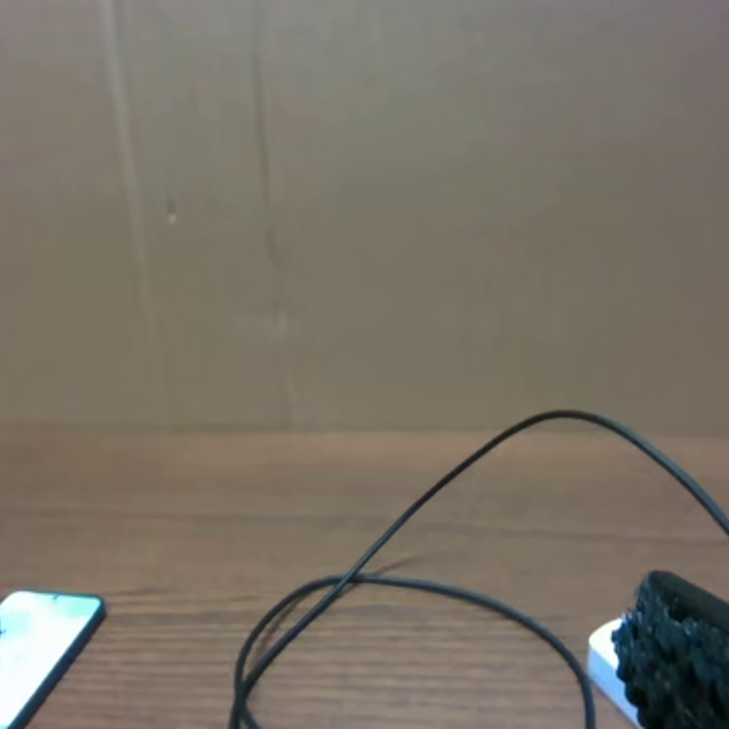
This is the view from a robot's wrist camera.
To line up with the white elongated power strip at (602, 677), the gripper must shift right.
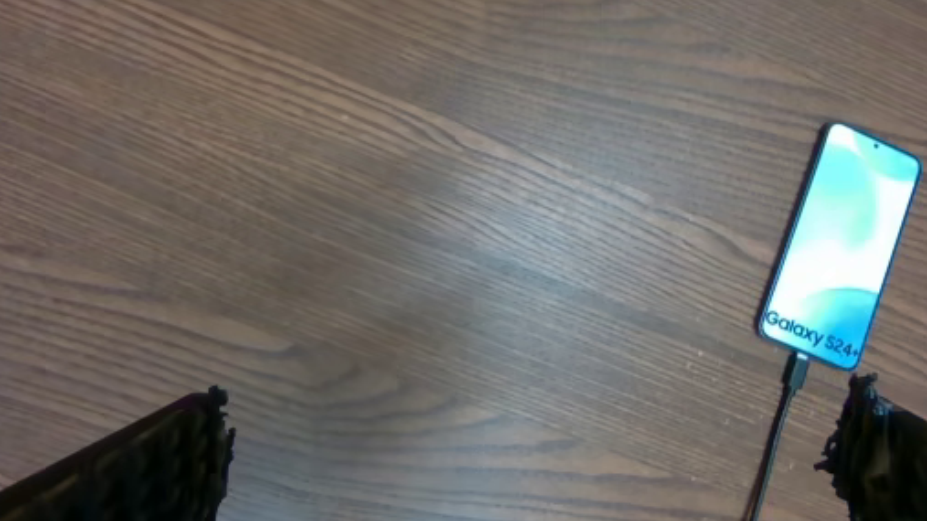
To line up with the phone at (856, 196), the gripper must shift right.
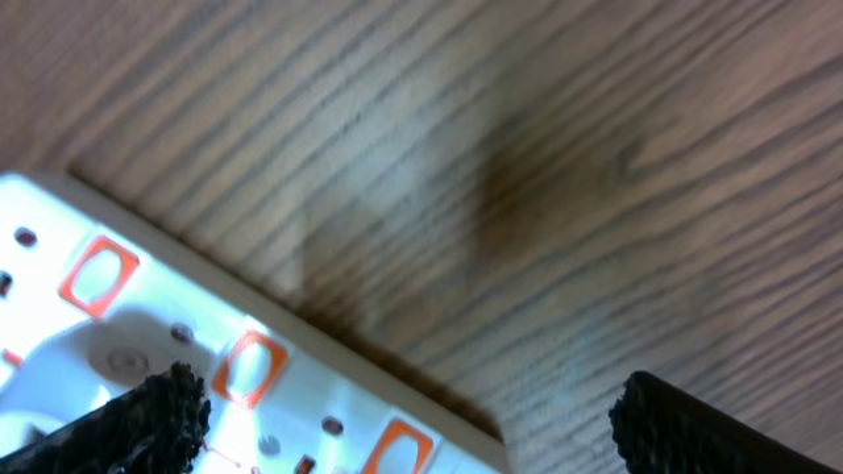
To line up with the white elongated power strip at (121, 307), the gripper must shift left.
